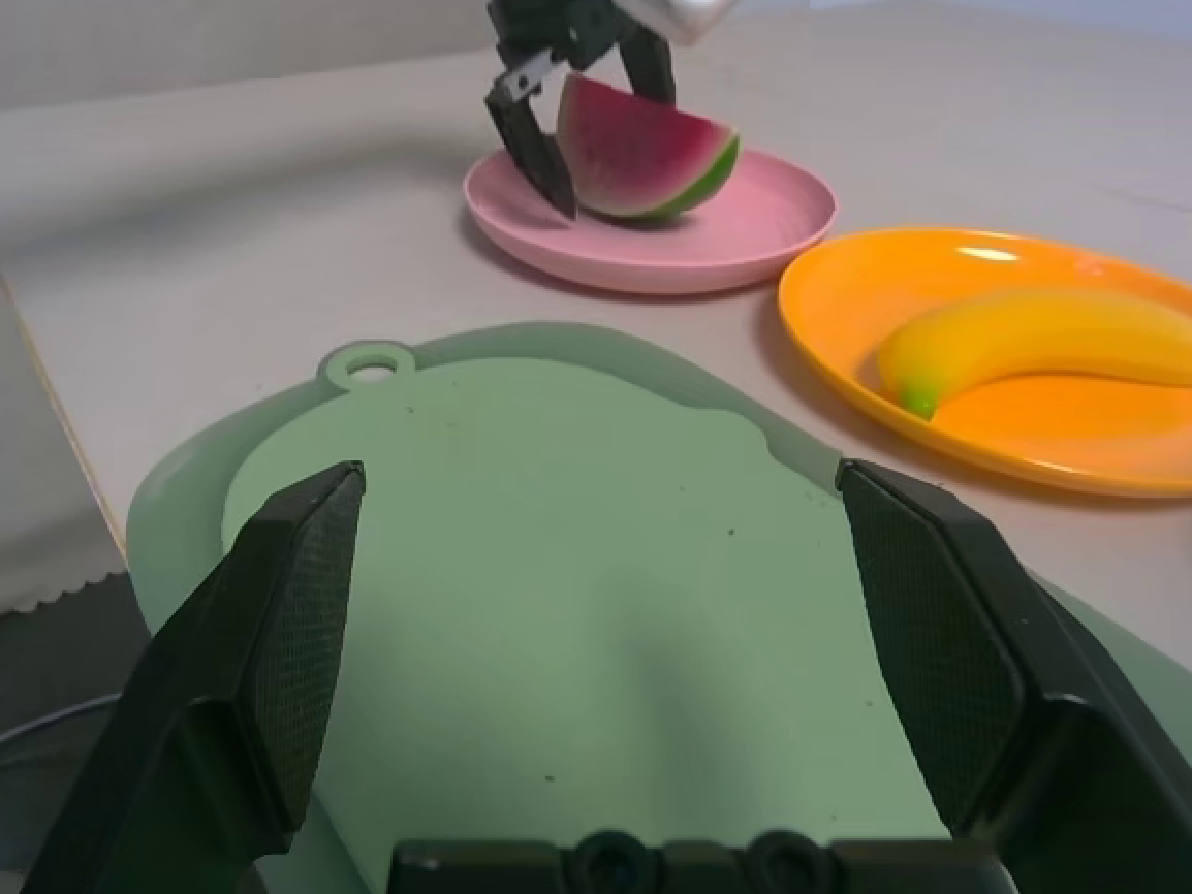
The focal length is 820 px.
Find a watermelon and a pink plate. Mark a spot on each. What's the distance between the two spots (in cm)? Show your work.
Watermelon: at (649, 162), depth ≈ 40.4 cm
Pink plate: at (773, 213), depth ≈ 42.6 cm
Offset across the image ≈ 7.1 cm
Depth offset = 42.6 − 40.4 = 2.2 cm
Straight-line distance = √(offset across the image² + depth offset²) = √(7.1² + 2.2²) = 7.4 cm
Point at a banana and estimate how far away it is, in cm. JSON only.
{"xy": [969, 343], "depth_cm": 29.1}
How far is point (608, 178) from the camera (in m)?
0.415
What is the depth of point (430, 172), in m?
0.497
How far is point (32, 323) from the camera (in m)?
0.342
